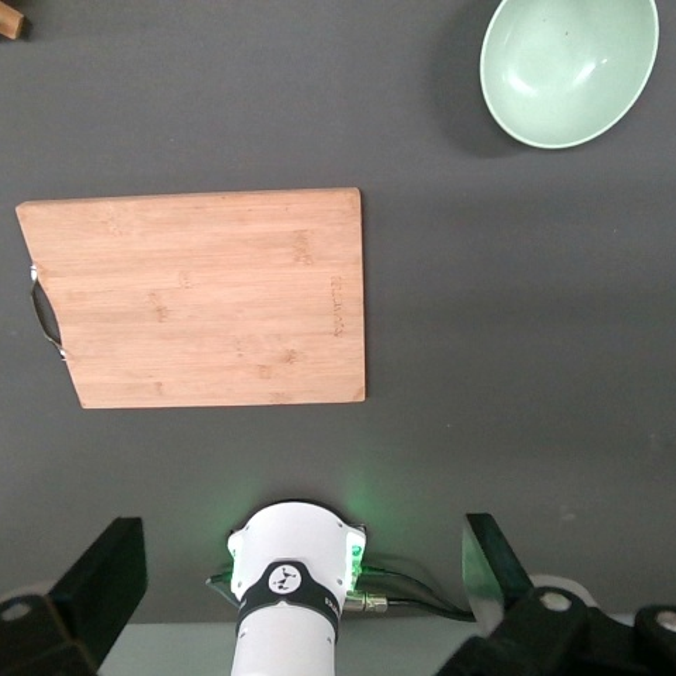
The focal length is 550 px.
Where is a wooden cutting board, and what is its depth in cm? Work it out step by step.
Position in the image: (216, 299)
Edge pixels: (53, 305), (362, 294)
Apparent size = sqrt((362 - 53)^2 + (305 - 294)^2) = 309 px
Real size: about 32.5 cm
Depth = focal length * real size / apparent size = 550 * 32.5 / 309 = 57.8 cm
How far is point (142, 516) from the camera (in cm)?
72.4
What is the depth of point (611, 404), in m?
0.63
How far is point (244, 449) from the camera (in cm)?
66.8
